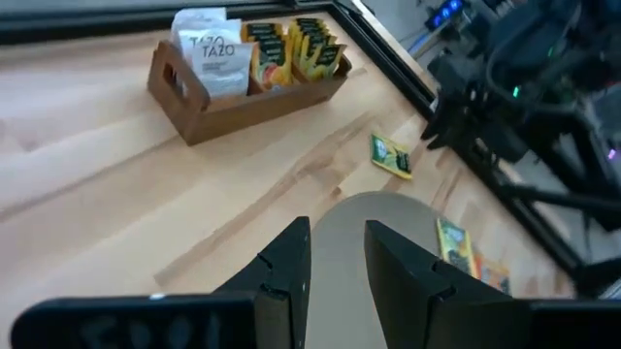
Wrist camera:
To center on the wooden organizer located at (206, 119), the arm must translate left.
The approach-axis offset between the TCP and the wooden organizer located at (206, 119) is 19.5 cm.
